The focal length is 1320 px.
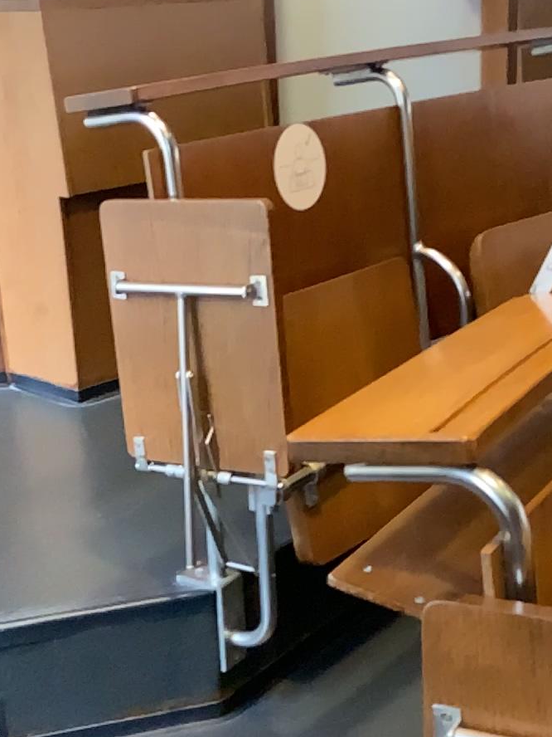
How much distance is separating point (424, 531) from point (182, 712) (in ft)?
3.38

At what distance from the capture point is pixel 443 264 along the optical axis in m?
2.31

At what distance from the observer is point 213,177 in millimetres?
2083

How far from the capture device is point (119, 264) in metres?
1.97

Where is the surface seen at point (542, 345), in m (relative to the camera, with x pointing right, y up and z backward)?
(0.27, 0.02, -1.33)

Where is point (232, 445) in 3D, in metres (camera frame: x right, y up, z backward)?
(-0.06, -0.11, -1.94)

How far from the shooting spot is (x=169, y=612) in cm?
208

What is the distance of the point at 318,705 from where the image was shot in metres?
2.14

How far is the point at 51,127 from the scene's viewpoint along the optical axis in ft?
9.52

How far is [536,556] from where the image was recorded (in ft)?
4.07

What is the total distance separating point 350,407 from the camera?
3.93ft

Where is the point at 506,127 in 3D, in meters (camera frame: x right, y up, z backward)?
(0.47, 0.49, -2.72)

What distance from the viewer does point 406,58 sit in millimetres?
3729
